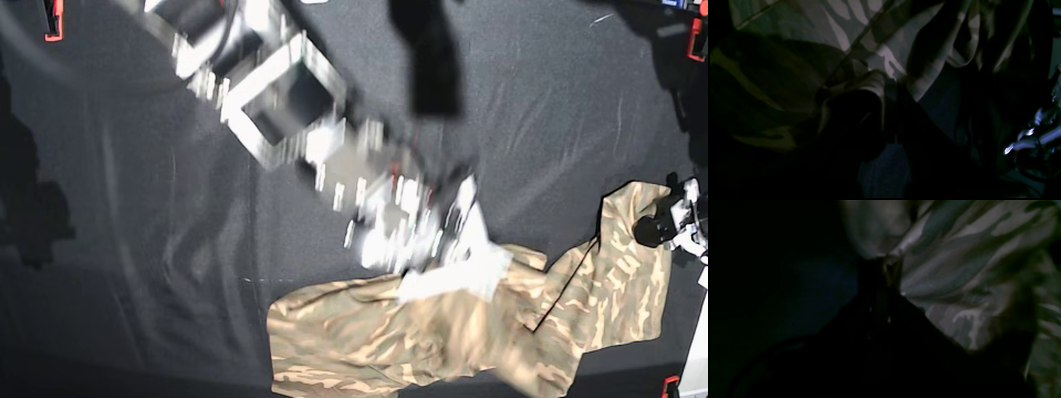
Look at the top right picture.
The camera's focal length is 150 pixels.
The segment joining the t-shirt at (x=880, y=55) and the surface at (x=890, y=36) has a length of 2 centimeters.
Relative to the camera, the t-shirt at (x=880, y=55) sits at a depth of 13 centimeters.
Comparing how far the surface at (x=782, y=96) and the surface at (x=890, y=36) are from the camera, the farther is the surface at (x=890, y=36).
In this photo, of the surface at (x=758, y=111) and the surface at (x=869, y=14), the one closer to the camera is the surface at (x=758, y=111).
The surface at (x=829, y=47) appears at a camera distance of 12 centimeters.
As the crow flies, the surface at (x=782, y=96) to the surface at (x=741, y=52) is 4 centimeters.
